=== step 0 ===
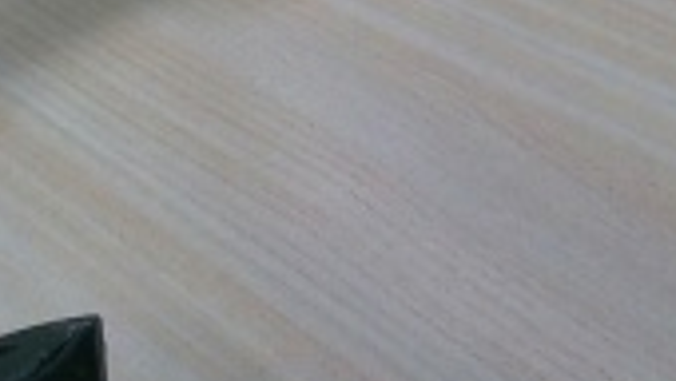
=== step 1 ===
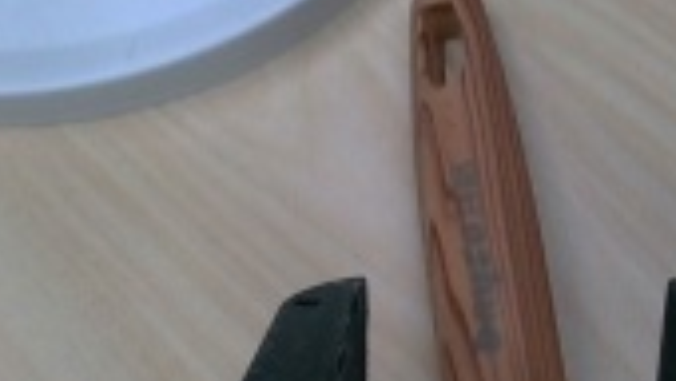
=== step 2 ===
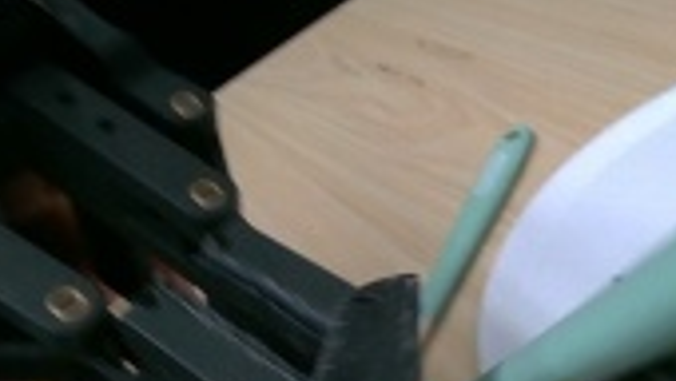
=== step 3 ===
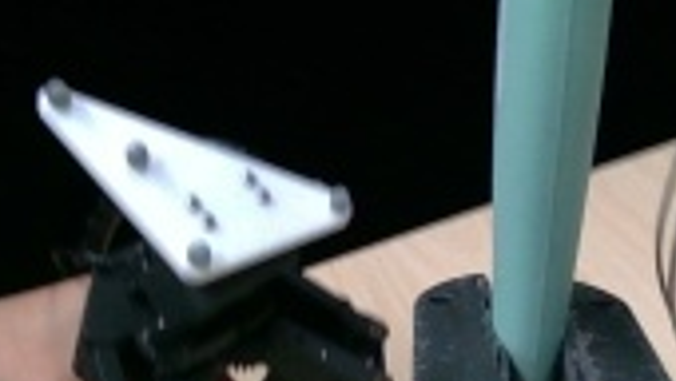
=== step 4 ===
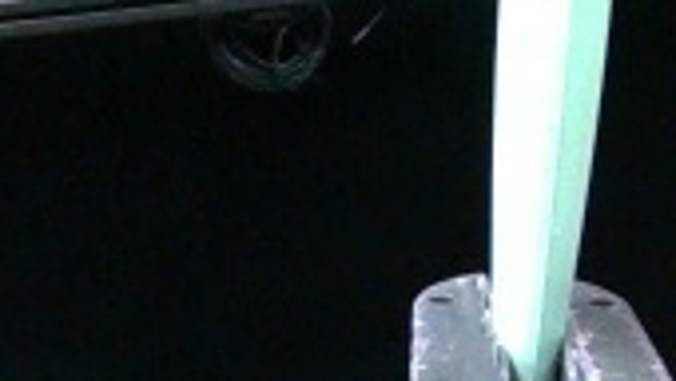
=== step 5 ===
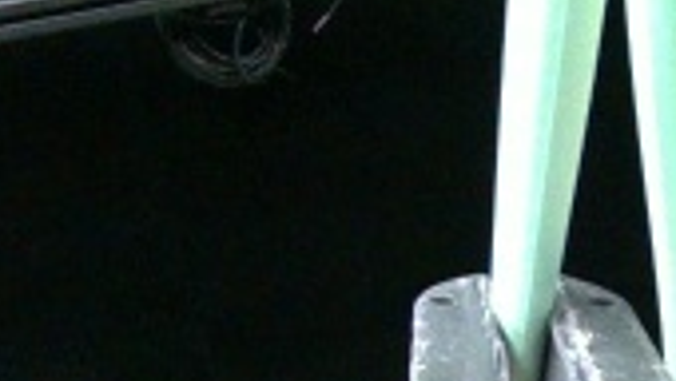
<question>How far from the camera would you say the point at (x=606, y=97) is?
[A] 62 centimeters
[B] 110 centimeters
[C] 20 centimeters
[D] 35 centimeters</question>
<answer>[B]</answer>
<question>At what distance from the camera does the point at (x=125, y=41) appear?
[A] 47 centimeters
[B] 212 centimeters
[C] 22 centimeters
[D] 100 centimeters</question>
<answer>[D]</answer>
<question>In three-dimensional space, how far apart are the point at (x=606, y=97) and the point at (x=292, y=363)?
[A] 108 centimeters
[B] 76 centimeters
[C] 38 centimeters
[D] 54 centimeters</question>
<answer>[D]</answer>
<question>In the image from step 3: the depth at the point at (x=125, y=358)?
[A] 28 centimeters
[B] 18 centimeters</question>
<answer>[A]</answer>
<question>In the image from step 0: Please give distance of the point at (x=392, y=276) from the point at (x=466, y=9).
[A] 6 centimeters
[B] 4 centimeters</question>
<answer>[A]</answer>
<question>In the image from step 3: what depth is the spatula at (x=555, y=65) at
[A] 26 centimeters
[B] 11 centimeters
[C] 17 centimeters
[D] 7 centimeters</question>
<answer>[D]</answer>
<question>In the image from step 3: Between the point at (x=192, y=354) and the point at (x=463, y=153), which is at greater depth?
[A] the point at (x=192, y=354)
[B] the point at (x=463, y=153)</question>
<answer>[B]</answer>
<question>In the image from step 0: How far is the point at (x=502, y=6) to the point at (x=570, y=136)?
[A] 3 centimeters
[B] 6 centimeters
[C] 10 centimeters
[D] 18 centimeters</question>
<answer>[A]</answer>
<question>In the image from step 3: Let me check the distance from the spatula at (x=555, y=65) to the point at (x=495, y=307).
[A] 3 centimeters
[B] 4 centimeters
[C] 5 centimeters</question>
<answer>[A]</answer>
